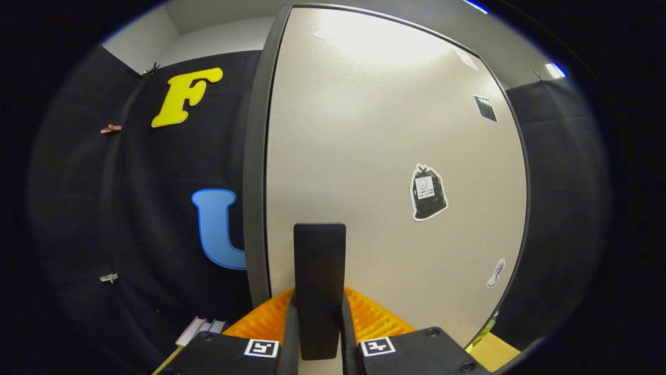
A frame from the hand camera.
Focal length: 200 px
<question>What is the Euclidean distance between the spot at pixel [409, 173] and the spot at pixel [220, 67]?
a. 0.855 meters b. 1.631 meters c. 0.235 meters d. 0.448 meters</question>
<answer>a.</answer>
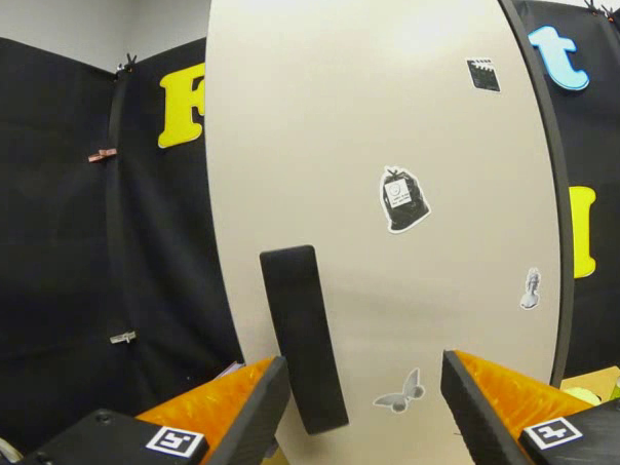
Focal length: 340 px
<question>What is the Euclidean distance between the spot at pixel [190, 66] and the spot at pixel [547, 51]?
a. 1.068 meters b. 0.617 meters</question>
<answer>a.</answer>
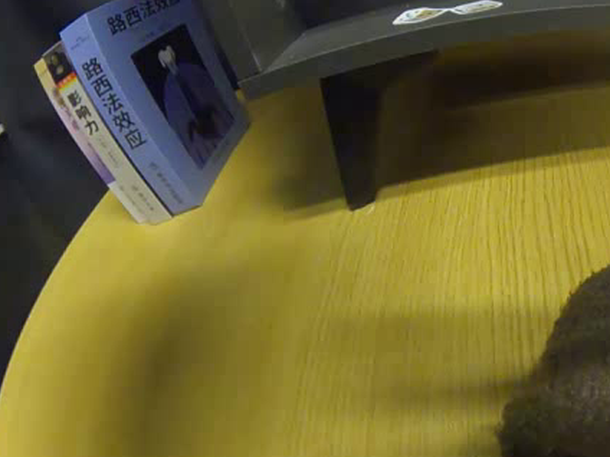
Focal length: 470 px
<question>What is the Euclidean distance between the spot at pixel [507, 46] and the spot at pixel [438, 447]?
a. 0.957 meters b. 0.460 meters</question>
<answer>b.</answer>
